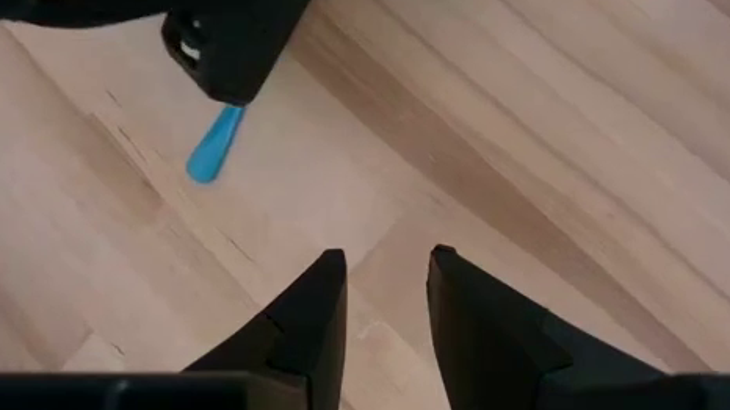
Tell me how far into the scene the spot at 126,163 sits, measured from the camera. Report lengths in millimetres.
290 mm or so.

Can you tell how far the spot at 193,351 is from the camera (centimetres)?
It's about 29 cm away.

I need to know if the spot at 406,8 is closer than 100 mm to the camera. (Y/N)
N

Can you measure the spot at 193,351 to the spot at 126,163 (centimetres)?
Around 12 cm.

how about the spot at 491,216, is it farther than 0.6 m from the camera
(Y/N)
N

